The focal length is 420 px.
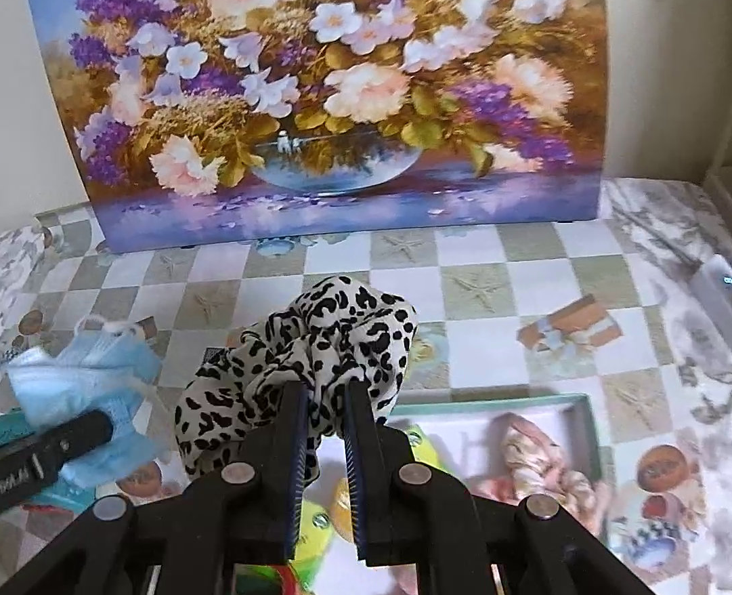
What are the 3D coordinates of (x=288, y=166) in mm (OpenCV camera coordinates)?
(-76, -130, 393)

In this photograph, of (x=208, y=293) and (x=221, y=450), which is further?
(x=208, y=293)

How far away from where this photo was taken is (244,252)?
441 mm

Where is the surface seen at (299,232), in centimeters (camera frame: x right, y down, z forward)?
(-7.1, -7.0, 43.9)

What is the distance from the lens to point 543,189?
15.40 inches

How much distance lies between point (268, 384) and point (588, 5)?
1.332 ft

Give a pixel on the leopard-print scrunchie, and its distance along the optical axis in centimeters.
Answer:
(313,348), 12.8 centimeters

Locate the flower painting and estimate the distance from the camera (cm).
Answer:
(326,64), 32.9 cm

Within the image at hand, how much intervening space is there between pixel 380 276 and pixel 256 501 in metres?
0.334

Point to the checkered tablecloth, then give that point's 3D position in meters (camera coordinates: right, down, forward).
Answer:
(482, 267), at (0.113, -0.028, 0.389)

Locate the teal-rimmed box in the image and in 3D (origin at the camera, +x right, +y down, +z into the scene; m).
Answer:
[584, 402], at (0.166, 0.080, 0.277)

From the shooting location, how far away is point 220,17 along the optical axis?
11.79 inches

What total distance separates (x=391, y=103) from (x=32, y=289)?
1.788ft

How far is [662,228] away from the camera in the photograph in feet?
1.278

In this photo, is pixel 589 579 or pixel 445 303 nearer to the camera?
pixel 589 579

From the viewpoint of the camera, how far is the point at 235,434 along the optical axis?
119mm

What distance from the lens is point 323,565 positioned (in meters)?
0.251

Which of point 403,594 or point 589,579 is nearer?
point 589,579

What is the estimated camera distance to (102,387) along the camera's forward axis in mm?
179

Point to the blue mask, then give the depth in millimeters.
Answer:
(89, 382), 176 millimeters

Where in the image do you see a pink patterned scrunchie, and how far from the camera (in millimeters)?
[536,457], 254 millimeters

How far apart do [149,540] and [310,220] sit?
0.393 meters

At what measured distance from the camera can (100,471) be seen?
0.560ft
